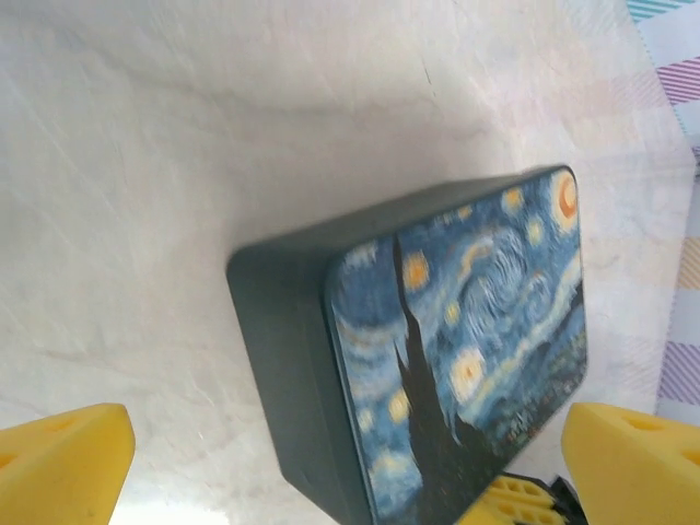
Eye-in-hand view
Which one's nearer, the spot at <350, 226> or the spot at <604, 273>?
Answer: The spot at <350, 226>
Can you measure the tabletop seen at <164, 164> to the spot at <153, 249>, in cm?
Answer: 3.3cm
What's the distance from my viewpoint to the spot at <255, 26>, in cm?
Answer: 18.7cm
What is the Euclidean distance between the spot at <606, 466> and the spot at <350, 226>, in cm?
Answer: 11.3cm
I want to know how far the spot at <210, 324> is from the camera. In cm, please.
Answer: 18.2cm
